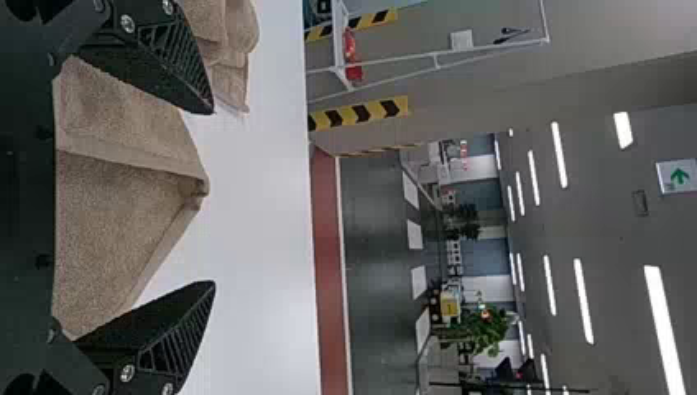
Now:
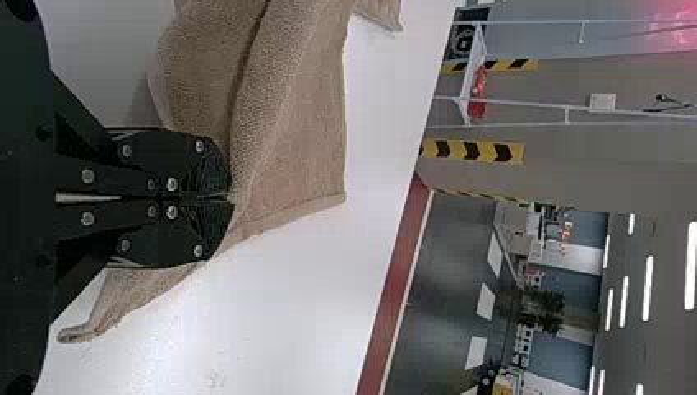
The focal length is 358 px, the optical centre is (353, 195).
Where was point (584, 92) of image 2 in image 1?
[444, 34]
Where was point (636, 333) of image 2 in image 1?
[534, 217]
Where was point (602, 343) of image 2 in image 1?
[512, 232]
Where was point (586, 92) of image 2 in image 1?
[446, 34]
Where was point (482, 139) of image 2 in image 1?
[368, 99]
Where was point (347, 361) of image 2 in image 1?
out of view
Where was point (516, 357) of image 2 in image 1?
[452, 269]
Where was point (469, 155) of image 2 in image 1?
[360, 118]
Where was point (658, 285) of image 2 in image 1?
[540, 173]
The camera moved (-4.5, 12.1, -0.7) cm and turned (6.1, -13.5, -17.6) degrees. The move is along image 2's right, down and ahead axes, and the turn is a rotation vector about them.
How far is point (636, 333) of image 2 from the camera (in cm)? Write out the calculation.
Same point in image 1: (534, 217)
Lens distortion: small
Corrected for the turn = (534, 217) rotated by (-6.1, 13.5, 17.6) degrees = (636, 341)
Parallax in y = 341 − 333 = 8 px, too small to triangulate
Estimated depth ≈ 727.6 cm
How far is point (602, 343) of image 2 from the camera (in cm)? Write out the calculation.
Same point in image 1: (512, 232)
Lens distortion: small
Corrected for the turn = (512, 232) rotated by (-6.1, 13.5, 17.6) degrees = (602, 348)
Parallax in y = 348 − 343 = 5 px, too small to triangulate
Estimated depth ≈ 1083.8 cm
